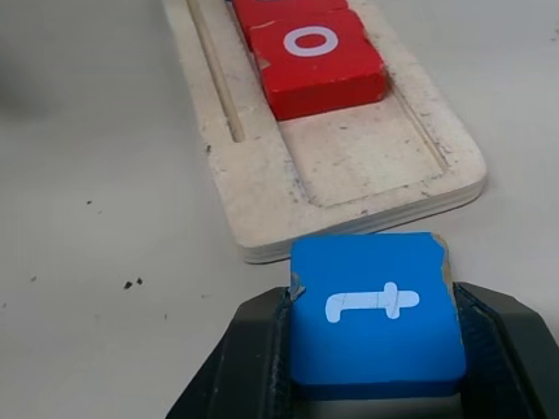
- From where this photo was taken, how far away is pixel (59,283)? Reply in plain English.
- 11.1 centimetres from the camera.
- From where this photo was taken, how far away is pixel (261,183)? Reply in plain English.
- 11.9 centimetres from the camera.
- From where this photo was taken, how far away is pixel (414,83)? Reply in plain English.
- 13.1 centimetres from the camera.
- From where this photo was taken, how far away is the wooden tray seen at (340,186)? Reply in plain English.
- 11.6 centimetres from the camera.
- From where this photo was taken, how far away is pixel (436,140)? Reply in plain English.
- 11.9 centimetres from the camera.
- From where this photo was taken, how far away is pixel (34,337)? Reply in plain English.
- 10.4 centimetres from the camera.
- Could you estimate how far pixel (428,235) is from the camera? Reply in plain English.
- It's 9.8 centimetres away.
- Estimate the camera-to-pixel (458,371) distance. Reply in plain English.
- Pixel (458,371) sits about 7.9 centimetres away.
